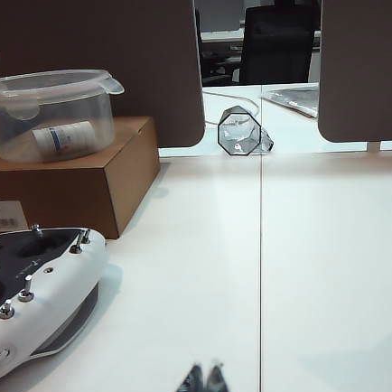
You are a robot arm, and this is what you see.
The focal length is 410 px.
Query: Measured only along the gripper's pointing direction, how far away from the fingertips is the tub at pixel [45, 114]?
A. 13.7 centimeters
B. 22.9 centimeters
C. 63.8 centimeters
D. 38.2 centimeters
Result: D.
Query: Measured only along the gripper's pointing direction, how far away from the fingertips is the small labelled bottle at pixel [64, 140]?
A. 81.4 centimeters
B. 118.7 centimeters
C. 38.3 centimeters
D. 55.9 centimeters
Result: C.
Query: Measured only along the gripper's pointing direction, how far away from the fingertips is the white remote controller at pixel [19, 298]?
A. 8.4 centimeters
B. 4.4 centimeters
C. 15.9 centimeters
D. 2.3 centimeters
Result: C.
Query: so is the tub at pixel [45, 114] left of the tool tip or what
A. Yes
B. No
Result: A.
